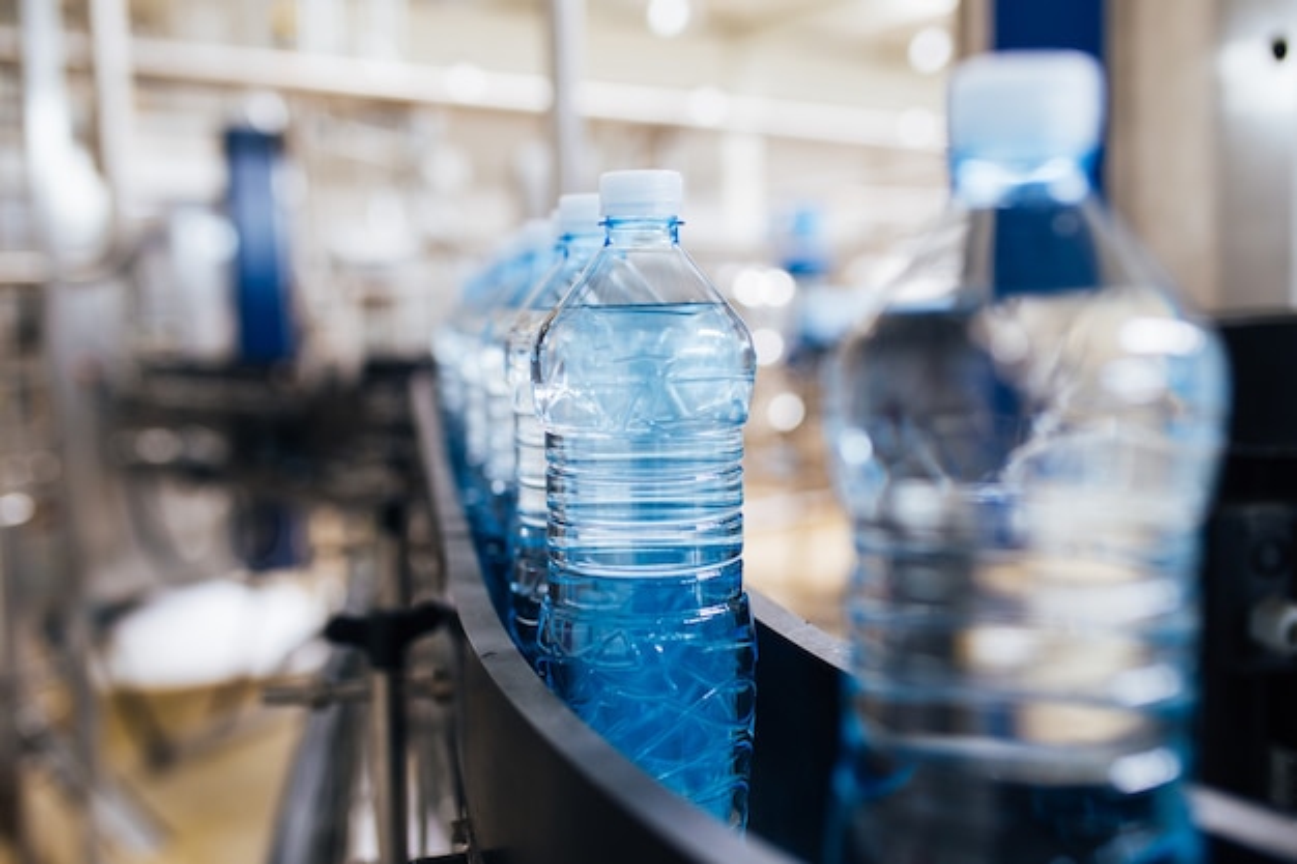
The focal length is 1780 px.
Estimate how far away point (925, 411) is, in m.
0.534
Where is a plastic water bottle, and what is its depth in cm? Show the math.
Location: (651, 500)
Edges: (626, 177), (670, 786)
Apparent size = √((670 − 626)² + (786 − 177)²) = 611 px
Actual size ≈ 18.8 cm
Distance = focal length × actual size ÷ apparent size = 1780 × 18.8 ÷ 611 = 54.8 cm
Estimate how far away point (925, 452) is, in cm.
52.8
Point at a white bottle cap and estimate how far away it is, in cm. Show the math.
Location: (1026, 106)
Edges: (949, 110), (1103, 100)
Apparent size = √((1103 − 949)² + (110 − 100)²) = 154 px
Actual size ≈ 3.3 cm
Distance = focal length × actual size ÷ apparent size = 1780 × 3.3 ÷ 154 = 38.1 cm
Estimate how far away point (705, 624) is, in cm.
51.0
